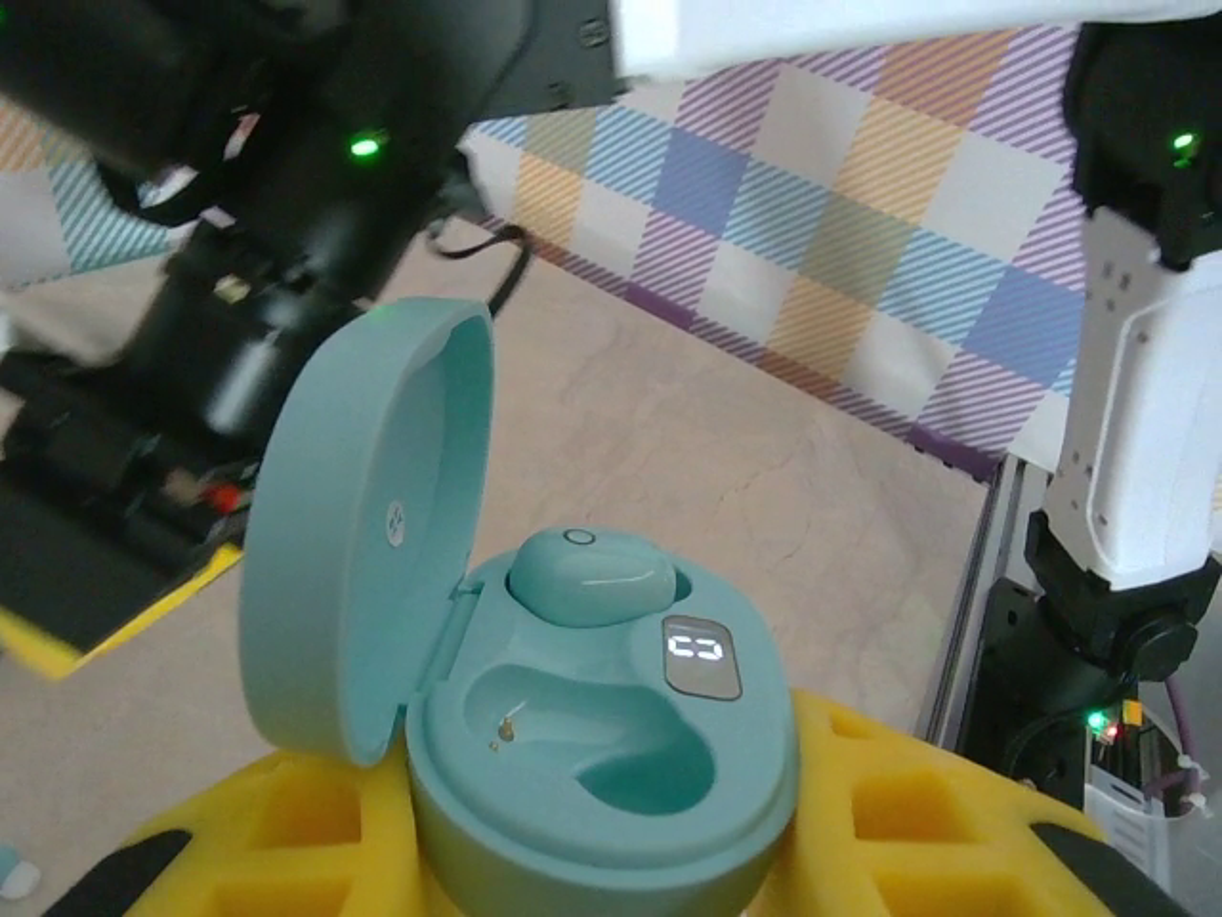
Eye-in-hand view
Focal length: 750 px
Give an estimate of the distance between the lid at pixel <375, 463> and the light blue charging case at pixel <604, 759>. In millimeters, please. Just the number.
38

How long is the earbud (millimeters)? Just the number.
21

What depth does the camera see the lid at (millimeters)? Just the number.
56

